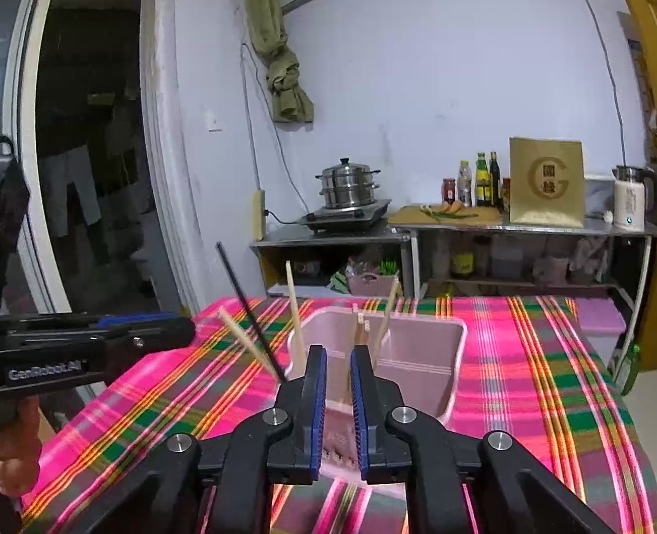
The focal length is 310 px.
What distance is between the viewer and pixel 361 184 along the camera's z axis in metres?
1.32

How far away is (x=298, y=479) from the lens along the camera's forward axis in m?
0.06

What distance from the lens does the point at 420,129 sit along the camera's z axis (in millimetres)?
1376

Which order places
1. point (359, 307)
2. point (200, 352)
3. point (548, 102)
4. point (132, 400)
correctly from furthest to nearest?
1. point (548, 102)
2. point (359, 307)
3. point (200, 352)
4. point (132, 400)

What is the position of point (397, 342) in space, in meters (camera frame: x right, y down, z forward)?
(0.063, 0.070, 0.275)

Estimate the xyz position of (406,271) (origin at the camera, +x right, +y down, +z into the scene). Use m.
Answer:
(0.303, 0.016, 1.181)

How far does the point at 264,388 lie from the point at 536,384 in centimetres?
36.5

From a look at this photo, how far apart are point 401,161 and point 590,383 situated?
1.38 m

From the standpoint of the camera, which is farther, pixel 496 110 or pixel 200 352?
pixel 496 110

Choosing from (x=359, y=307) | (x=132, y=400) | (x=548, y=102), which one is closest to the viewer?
(x=132, y=400)

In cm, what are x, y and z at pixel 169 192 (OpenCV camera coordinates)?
(-64.1, -30.5, 110.9)

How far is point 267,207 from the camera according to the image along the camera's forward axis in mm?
1490

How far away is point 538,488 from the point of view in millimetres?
42

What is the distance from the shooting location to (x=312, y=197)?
5.713ft

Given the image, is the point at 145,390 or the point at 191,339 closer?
the point at 191,339

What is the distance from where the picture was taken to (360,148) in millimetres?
1537

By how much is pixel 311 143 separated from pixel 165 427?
158.9 cm

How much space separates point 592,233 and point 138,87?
9.088ft

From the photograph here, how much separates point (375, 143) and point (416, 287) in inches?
30.93

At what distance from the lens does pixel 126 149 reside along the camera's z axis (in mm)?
2344

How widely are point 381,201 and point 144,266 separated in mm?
2025

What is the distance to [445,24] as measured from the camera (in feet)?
3.64

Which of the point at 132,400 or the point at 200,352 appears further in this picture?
the point at 200,352
